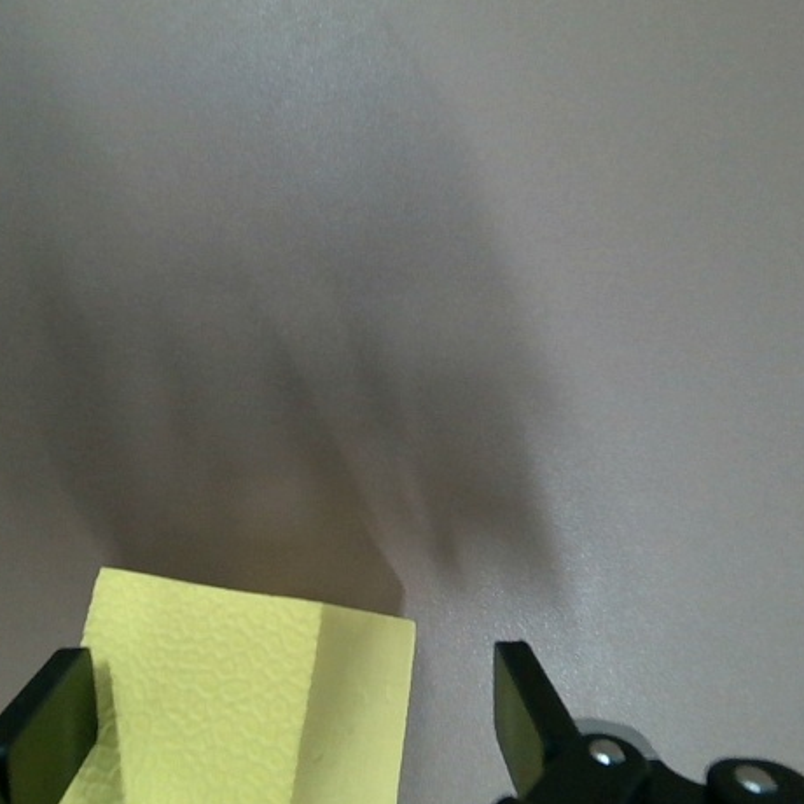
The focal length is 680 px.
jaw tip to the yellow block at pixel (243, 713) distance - 0.024 metres
